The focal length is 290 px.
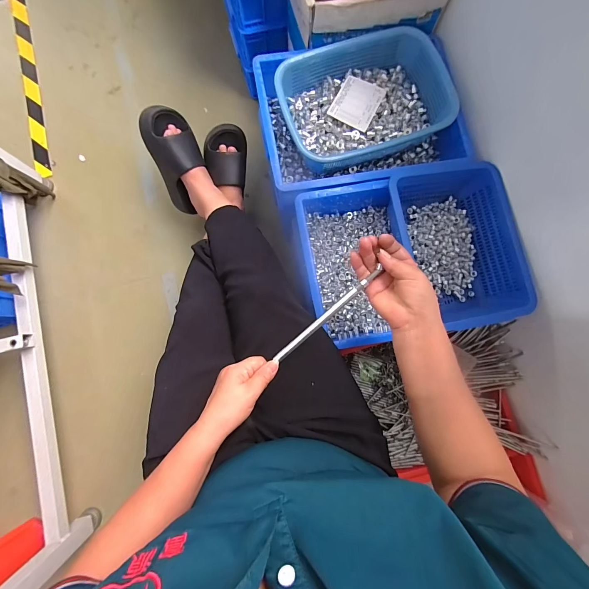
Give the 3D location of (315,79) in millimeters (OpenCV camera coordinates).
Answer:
(47, -476, 634)

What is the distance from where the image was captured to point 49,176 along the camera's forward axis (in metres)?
0.857

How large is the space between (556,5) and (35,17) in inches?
55.59

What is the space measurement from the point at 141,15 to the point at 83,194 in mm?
660

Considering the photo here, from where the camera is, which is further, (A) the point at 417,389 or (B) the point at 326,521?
(A) the point at 417,389

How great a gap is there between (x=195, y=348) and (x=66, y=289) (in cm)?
66.3

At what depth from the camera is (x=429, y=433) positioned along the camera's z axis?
0.355m

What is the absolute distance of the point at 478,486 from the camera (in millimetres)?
294

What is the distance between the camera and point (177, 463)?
1.114 feet

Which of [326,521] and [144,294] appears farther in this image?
[144,294]

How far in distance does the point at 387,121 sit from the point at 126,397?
0.992m

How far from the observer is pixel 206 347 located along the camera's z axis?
0.482m

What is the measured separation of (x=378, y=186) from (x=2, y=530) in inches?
48.22

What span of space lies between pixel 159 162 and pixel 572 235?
2.826 ft

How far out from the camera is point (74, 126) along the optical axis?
899 mm

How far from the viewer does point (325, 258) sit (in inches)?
24.42

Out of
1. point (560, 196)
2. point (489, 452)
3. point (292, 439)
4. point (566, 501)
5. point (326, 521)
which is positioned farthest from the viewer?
point (566, 501)

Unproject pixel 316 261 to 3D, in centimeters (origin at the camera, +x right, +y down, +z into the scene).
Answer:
(4.7, -7.1, 60.7)

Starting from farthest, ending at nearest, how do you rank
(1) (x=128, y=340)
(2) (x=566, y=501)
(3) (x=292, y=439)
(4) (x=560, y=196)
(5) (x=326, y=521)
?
(1) (x=128, y=340) > (2) (x=566, y=501) > (4) (x=560, y=196) > (3) (x=292, y=439) > (5) (x=326, y=521)

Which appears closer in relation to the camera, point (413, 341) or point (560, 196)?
point (413, 341)

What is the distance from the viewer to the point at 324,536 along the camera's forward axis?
0.672ft

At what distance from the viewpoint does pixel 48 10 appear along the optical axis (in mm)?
933

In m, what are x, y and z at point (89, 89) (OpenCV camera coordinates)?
(-0.649, -0.649, 0.906)
